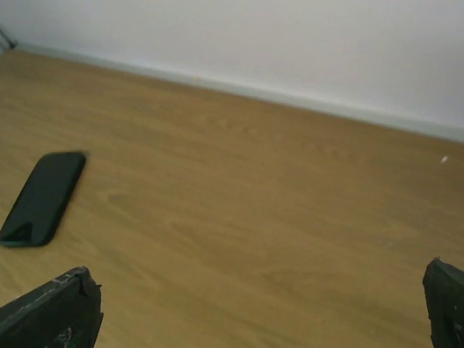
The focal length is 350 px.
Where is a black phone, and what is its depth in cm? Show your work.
Pixel: (37, 210)
Endpoints: (20, 246), (67, 152)
Apparent size = √((67 − 20)² + (246 − 152)²) = 105 px
Physical size ≈ 14.9 cm
Depth = focal length × physical size / apparent size = 350 × 14.9 / 105 = 49.7 cm
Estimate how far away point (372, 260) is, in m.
0.354
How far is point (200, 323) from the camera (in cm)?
34.8
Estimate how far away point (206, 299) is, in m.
0.362
